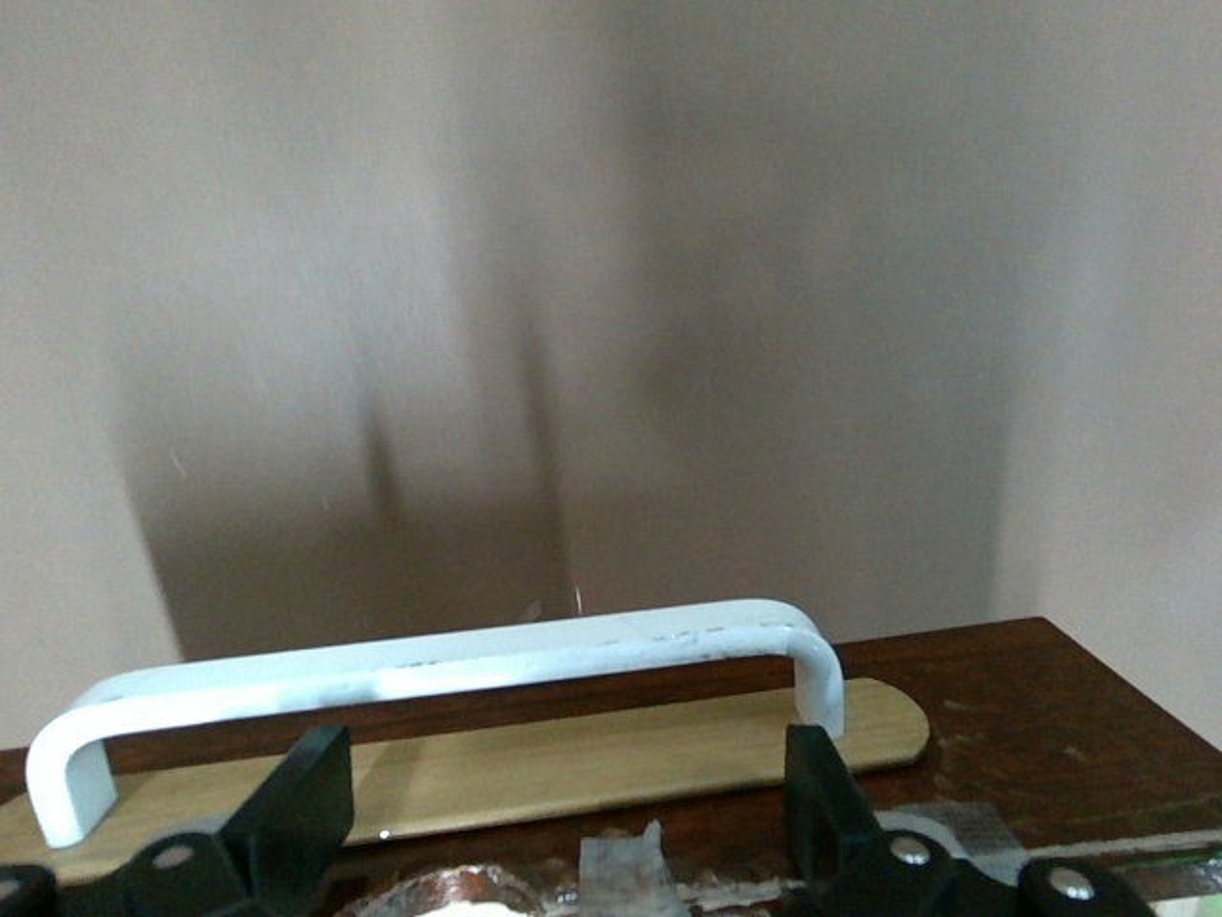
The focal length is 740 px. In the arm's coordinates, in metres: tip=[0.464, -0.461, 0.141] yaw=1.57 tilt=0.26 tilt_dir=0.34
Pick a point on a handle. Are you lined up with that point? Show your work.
Handle: pixel (69, 782)
Where the gripper would land: (557, 499)
Error right in the image ≈ -0.112 m
Error up in the image ≈ -0.005 m
Image right, in the arm's axes = (cos(yaw), sin(yaw)) = (cos(1.57), sin(1.57)) = (0.001, 1.000)
Image up, in the arm's axes = (-sin(yaw), cos(yaw)) = (-1.000, 0.001)
Move = error right × image right + error up × image up = -0.112 × (0.001, 1.000) + (-0.005) × (-1.000, 0.001) = (0.005, -0.112) m
New position = tip + move = (0.464, -0.461) + (0.005, -0.112) = (0.469, -0.573) m
Distance to move = √(0.005² + (-0.112)²) = 0.112 m
Lined up (within 0.02 m)? 0.112 ≥ 0.02, so no
